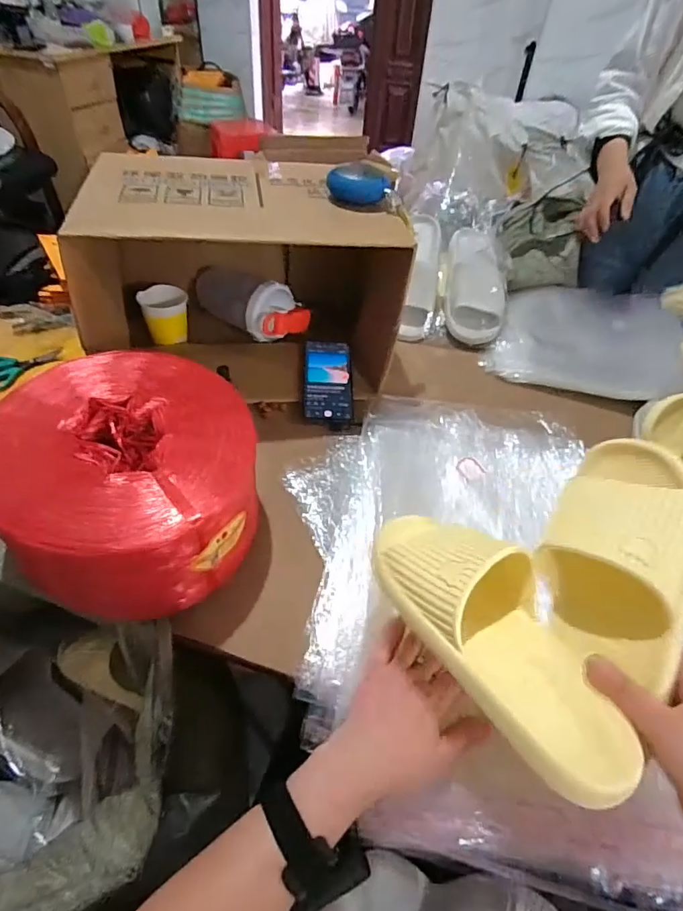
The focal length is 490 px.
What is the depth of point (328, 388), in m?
0.751
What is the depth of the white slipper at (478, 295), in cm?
93.4
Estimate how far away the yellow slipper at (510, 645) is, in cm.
39.8
